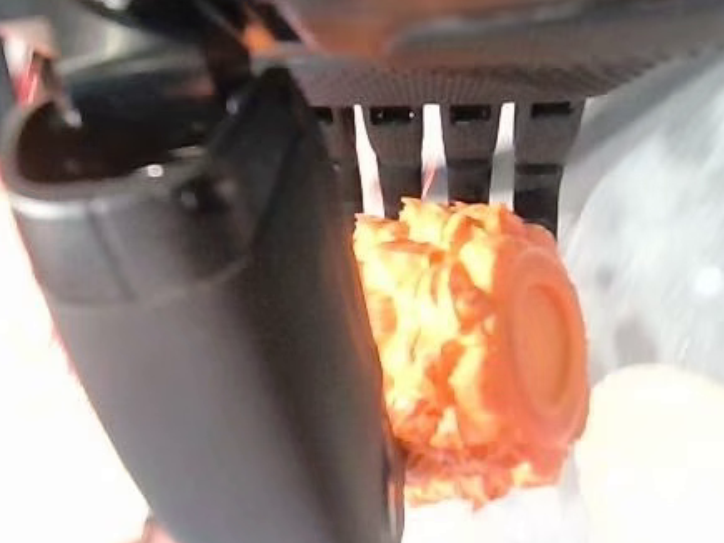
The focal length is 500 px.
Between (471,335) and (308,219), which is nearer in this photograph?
(308,219)

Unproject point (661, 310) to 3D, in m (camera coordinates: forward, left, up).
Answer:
(0.347, -0.219, -0.029)

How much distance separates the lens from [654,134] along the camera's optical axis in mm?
317

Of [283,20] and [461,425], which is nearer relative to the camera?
[283,20]

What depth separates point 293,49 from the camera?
0.059 metres

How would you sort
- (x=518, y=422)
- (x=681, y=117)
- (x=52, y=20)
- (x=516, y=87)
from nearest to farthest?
(x=52, y=20) → (x=516, y=87) → (x=518, y=422) → (x=681, y=117)

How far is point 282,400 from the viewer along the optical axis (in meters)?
0.067

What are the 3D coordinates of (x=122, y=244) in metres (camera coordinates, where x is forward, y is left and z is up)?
(0.051, 0.023, 0.003)

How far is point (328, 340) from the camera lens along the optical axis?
0.225 ft

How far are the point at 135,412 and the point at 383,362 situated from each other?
51 millimetres

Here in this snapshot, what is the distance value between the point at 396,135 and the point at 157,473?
9.2 cm

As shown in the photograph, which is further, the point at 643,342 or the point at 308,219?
the point at 643,342

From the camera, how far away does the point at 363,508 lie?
0.281 ft

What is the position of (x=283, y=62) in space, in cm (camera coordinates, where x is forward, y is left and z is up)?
(6.1, 1.0, 2.6)

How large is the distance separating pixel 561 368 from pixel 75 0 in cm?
11.2

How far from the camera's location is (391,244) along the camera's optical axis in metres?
0.128

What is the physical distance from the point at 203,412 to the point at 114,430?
0.046 ft

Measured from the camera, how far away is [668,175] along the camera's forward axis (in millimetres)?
316

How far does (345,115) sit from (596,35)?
0.076 m

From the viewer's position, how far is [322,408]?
0.072m

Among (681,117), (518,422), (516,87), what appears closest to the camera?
(516,87)

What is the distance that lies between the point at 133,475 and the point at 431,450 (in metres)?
0.054

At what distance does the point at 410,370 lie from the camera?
10.3 centimetres
